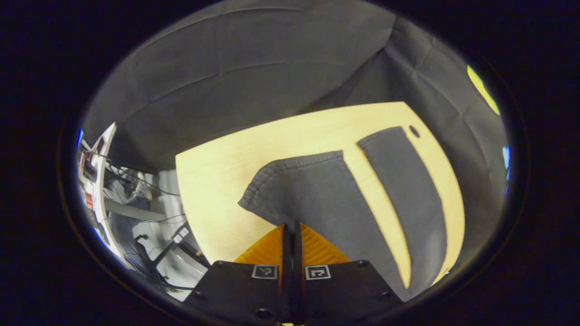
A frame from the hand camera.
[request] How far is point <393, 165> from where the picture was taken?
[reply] ~265 mm
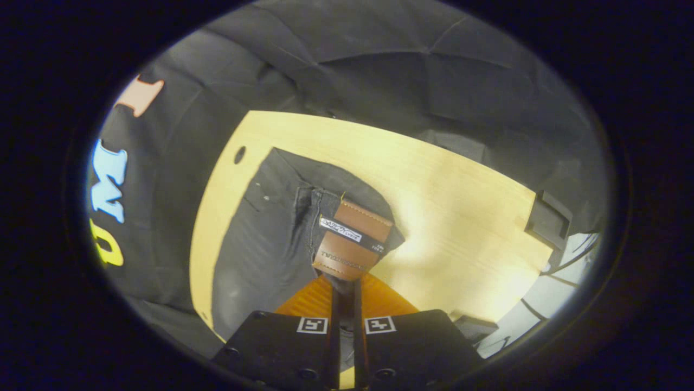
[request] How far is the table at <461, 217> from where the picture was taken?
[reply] ~162 mm
